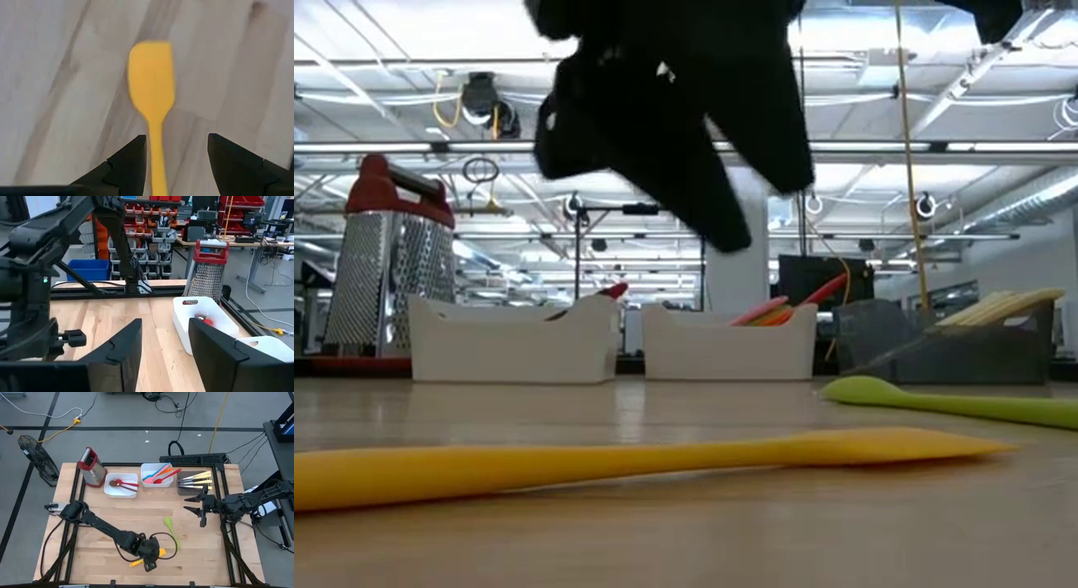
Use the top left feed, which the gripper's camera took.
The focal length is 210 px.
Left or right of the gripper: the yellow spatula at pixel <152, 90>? Confirmed: left.
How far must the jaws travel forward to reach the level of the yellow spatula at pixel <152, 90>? Around 6.5 centimetres forward.
